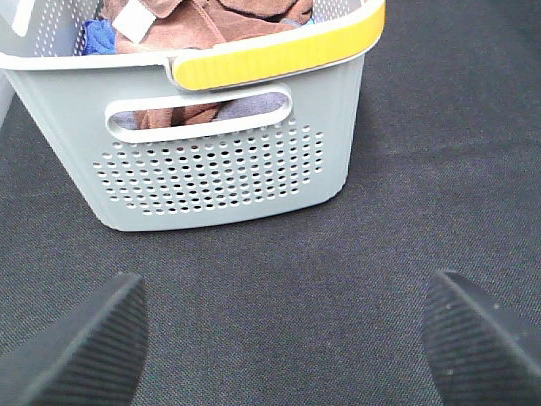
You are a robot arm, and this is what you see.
- point (280, 296) depth: 398mm
- distance from camera to the grey perforated basket at (217, 174): 380mm
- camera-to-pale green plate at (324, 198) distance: No pale green plate in this image
- point (289, 396) camera depth: 352mm
